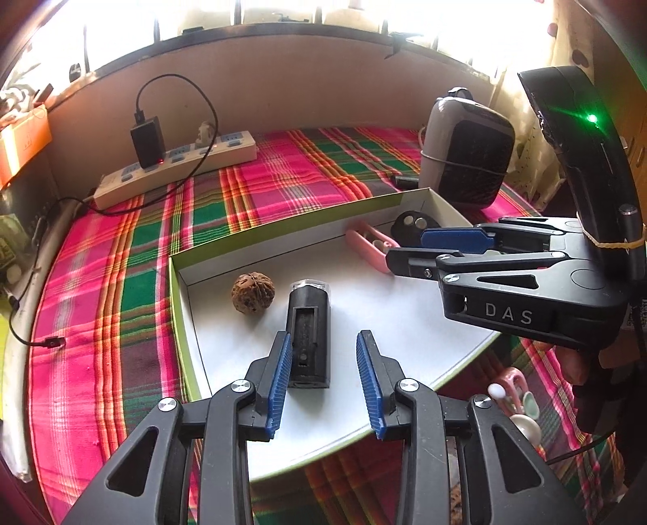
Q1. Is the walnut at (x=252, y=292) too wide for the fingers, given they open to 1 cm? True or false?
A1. true

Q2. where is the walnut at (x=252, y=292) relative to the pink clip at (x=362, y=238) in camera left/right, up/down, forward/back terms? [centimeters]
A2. left: 7.3 cm; down: 4.0 cm; back: 4.9 cm

